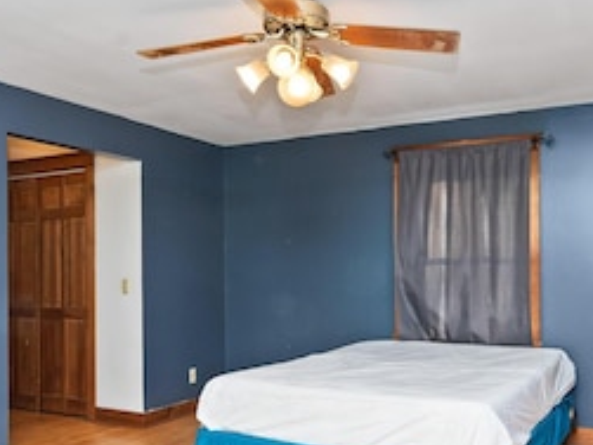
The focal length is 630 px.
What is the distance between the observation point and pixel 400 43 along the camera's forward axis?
2.64 meters

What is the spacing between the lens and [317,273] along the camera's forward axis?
17.9 feet

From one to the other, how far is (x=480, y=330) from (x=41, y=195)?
3919 millimetres

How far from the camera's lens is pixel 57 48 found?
357 centimetres

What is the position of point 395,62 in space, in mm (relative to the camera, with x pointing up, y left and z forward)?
(895, -586, 3662)

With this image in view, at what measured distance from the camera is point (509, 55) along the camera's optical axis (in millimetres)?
3519

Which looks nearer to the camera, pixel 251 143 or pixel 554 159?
pixel 554 159

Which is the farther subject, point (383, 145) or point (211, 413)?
point (383, 145)

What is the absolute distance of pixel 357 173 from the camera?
533 centimetres

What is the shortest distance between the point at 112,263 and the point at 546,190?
346cm

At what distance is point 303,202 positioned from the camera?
5566 mm

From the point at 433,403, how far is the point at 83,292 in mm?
3625

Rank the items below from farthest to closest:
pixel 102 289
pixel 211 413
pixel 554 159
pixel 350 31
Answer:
pixel 102 289 → pixel 554 159 → pixel 211 413 → pixel 350 31

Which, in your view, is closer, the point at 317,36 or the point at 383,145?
the point at 317,36

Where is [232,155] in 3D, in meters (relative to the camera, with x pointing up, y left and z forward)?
(0.59, 0.56, 6.00)

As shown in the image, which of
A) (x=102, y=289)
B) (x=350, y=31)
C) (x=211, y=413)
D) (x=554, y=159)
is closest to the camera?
(x=350, y=31)

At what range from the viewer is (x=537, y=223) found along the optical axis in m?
4.47

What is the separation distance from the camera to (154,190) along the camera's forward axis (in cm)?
526

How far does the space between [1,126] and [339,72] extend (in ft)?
7.80

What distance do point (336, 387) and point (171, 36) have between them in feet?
6.36

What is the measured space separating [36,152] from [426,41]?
406cm

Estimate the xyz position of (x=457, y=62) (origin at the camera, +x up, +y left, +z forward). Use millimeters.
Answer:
(901, -942, 3652)

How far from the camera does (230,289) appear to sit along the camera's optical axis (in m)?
5.90
